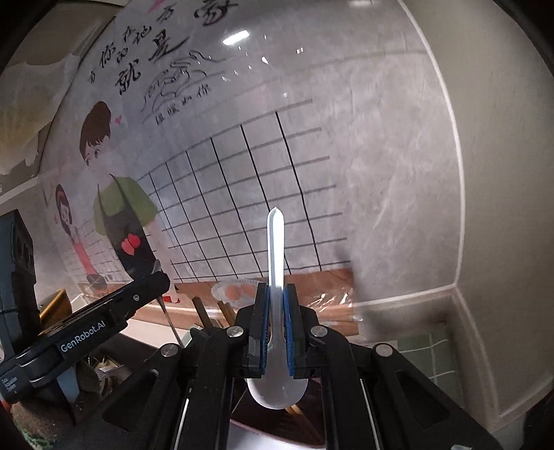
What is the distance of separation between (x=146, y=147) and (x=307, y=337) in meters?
0.312

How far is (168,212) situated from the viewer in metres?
0.287

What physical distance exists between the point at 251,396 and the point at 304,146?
24.4cm

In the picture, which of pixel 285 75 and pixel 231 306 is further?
pixel 231 306

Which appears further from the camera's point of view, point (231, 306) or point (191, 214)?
point (231, 306)

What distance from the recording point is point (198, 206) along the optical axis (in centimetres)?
26.8

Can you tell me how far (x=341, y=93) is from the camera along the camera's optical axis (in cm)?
16.6

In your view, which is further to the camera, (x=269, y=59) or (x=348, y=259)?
(x=348, y=259)

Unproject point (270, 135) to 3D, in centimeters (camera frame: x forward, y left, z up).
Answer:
(20.4, 0.6, 10.3)

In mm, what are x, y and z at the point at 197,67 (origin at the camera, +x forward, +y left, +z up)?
(182, 93, 199)

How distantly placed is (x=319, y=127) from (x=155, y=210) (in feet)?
0.862

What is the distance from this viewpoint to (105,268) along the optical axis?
0.456m

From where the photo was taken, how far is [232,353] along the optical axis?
7.1 cm

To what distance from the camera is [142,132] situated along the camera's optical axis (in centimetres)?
23.9

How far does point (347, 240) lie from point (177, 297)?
33.3 centimetres

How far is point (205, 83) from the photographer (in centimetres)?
19.1

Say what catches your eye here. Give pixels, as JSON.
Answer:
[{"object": "white plastic spoon", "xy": [275, 242]}]

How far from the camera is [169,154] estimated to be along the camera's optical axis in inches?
9.63
